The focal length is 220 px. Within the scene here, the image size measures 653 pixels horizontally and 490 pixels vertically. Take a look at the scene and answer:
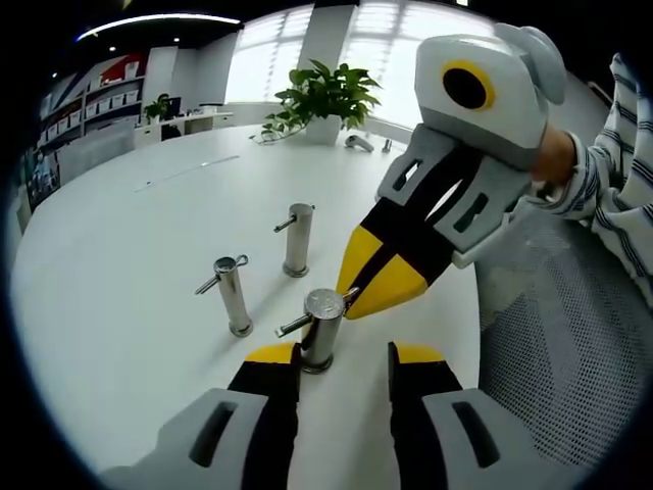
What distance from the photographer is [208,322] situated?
0.137 m

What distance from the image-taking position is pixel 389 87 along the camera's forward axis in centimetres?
190.2

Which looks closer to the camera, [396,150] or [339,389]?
[339,389]

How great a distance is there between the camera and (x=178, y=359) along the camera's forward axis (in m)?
0.104

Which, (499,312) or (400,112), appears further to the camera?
(400,112)

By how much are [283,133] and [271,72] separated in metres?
2.828

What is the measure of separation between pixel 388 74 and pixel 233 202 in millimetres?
2575

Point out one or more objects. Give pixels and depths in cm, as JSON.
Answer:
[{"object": "thin cotter pin", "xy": [293, 327], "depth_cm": 9.2}, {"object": "potted plant", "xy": [321, 94], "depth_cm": 64.1}]

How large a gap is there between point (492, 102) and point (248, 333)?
0.202m

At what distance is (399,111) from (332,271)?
8.145ft

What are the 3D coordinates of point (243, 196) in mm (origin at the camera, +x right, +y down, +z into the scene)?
(-151, -84, 306)

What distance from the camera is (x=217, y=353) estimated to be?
0.394 feet

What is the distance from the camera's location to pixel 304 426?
9.6 centimetres

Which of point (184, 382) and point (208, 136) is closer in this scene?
point (184, 382)

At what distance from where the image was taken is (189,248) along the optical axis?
19.2 centimetres

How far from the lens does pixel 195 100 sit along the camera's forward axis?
2898mm

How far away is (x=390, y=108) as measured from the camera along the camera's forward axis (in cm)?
202.8

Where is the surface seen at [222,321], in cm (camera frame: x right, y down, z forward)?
(-9.0, 5.4, 14.2)
